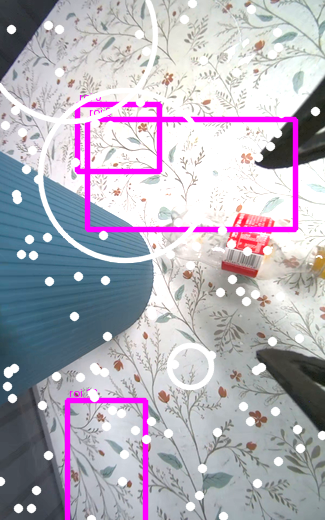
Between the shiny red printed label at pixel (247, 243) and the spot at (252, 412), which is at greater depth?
spot at (252, 412)

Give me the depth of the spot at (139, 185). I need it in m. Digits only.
0.281

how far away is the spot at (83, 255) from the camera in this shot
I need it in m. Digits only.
0.141

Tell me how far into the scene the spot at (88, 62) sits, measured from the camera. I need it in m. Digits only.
0.343

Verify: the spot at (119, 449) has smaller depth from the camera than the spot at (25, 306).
no

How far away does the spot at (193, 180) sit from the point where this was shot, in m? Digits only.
0.249

